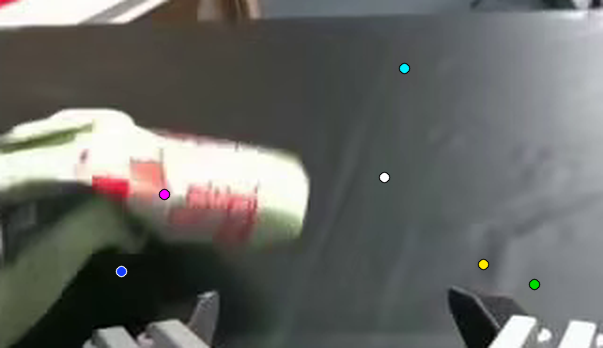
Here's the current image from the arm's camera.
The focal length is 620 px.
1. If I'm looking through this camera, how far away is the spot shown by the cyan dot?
about 20.1 in
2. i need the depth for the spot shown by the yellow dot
about 11.5 in
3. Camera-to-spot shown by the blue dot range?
about 12.9 in
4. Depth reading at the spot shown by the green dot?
about 10.9 in
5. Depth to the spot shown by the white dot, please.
about 14.7 in
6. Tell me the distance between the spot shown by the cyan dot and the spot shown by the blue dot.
about 11.5 in
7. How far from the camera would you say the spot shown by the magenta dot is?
about 9.9 in
